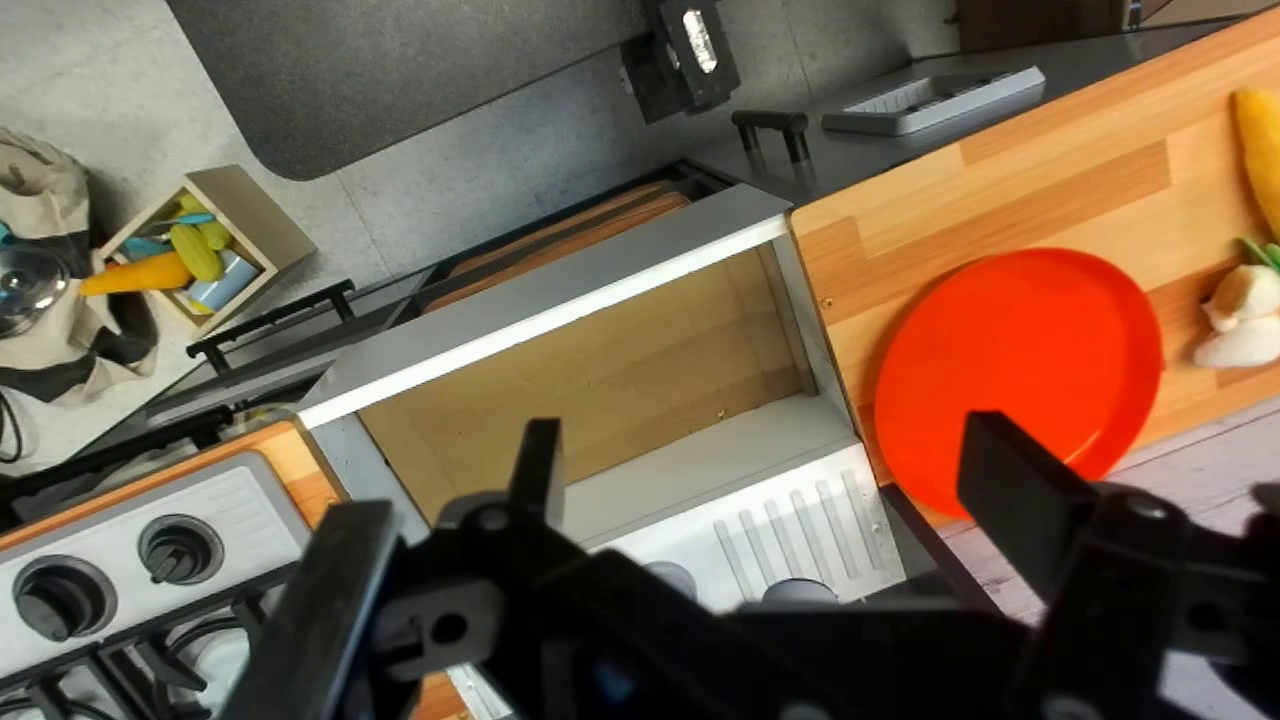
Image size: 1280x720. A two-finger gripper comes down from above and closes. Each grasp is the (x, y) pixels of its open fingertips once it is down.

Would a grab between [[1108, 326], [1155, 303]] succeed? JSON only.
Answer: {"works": true}

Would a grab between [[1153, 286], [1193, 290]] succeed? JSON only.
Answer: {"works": false, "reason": "misses"}

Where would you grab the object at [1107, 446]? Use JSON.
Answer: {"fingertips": [[1107, 335], [1162, 311]]}

